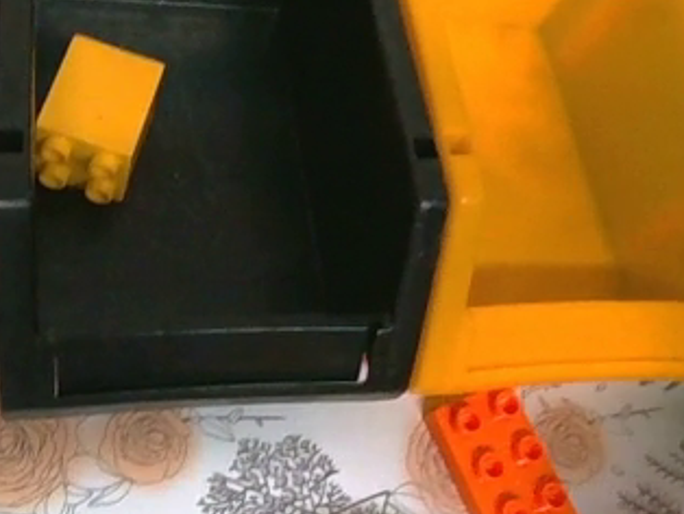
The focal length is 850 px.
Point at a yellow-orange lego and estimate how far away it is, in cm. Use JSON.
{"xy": [90, 125], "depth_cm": 26.7}
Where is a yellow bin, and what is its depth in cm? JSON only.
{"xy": [628, 194], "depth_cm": 32.2}
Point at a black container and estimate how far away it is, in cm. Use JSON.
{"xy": [260, 266], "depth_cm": 29.6}
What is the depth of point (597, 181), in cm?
33.8
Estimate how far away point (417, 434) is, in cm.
28.5
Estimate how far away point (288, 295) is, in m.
0.293
